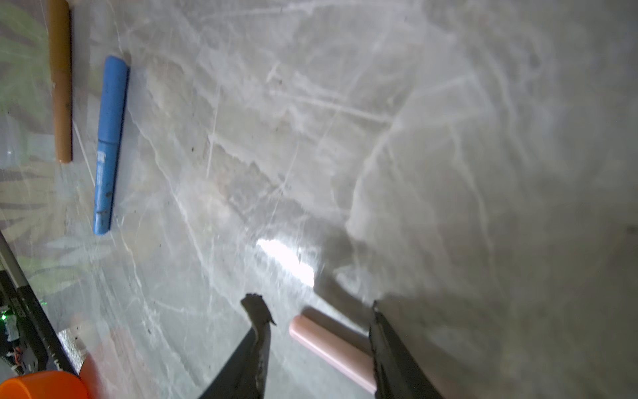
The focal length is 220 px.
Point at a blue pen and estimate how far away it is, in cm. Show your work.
Pixel: (116, 68)
Opposite edges: (98, 234), (117, 57)
Apparent size = √((117 − 98)² + (234 − 57)²) = 178 px
Real size ≈ 13.7 cm
Distance = focal length × real size / apparent size = 220 × 13.7 / 178 = 16.9 cm
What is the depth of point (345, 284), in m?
0.105
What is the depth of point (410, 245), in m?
0.090
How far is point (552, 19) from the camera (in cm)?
6.8
